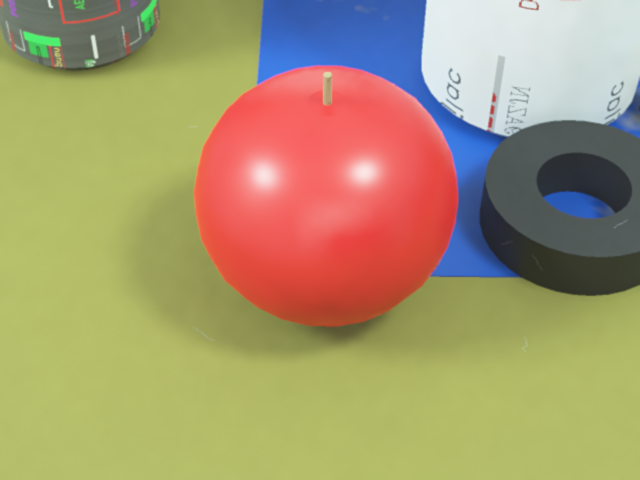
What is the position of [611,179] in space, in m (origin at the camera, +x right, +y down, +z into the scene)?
(0.101, -0.021, 0.399)

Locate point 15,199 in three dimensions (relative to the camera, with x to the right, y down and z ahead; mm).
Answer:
(-108, -14, 408)

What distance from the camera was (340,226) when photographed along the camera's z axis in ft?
1.039

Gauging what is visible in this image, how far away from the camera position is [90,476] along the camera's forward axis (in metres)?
0.330

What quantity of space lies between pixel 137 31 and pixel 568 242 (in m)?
0.193

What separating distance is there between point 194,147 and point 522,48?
0.410ft

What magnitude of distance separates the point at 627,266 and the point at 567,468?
0.074 meters

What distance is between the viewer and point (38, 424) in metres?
0.342

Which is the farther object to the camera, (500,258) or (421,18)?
(421,18)

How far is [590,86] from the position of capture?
407 millimetres

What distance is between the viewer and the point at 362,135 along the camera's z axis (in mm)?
322

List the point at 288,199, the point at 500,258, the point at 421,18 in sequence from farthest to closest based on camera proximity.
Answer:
the point at 421,18 → the point at 500,258 → the point at 288,199

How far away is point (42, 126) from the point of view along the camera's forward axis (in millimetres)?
435

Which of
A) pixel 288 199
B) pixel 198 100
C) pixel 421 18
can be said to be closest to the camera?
pixel 288 199

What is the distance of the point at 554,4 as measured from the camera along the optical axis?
379mm

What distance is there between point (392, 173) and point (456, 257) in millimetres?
77

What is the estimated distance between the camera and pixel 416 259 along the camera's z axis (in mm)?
331

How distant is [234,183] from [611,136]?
5.93 inches

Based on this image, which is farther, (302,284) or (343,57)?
(343,57)

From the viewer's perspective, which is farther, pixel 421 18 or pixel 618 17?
pixel 421 18

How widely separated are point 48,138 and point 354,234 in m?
0.162

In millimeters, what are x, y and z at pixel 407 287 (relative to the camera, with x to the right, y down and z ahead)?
(26, 14, 338)

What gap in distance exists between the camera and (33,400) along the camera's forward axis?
0.348 m
